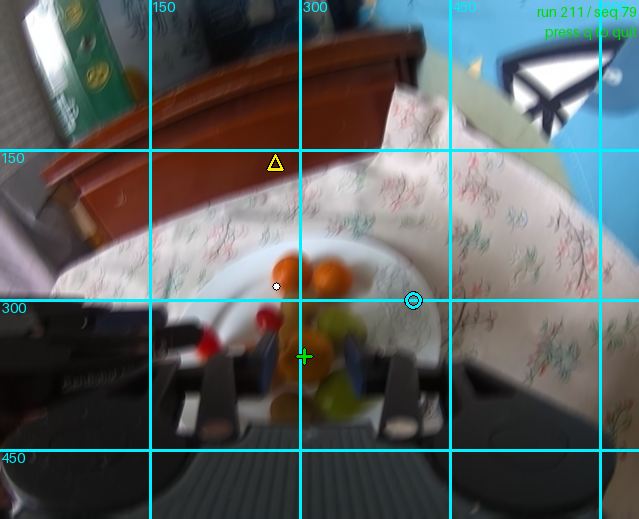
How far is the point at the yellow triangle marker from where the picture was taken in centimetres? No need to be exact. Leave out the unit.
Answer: 35
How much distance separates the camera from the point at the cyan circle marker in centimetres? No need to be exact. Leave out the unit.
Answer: 21
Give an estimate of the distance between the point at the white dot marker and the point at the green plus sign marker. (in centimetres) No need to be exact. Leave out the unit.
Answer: 9
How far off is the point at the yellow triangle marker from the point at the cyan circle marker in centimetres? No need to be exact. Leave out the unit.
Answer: 23
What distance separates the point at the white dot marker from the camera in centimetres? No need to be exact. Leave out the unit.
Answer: 25
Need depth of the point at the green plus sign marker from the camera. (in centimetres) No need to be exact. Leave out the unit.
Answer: 17
